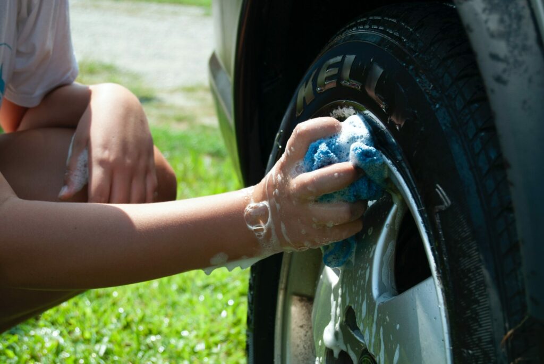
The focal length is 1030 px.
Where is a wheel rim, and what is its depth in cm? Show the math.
Position in the image: (366, 293)
Opposite edges: (322, 362), (418, 208)
Apparent size = sqrt((418 - 322)**2 + (362 - 208)**2) = 181 px
Actual size ~ 15.3 cm
Distance from the camera = focal length * actual size / apparent size = 1030 * 15.3 / 181 = 87.1 cm
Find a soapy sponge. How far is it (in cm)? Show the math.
Position in the image: (358, 189)
Opposite edges: (341, 265), (354, 115)
Apparent size = sqrt((354 - 341)**2 + (265 - 115)**2) = 151 px
Actual size ~ 12.0 cm
Distance from the camera = focal length * actual size / apparent size = 1030 * 12.0 / 151 = 81.9 cm
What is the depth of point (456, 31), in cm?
76.5
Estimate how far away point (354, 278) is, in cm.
88.0
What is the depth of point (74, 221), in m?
0.860
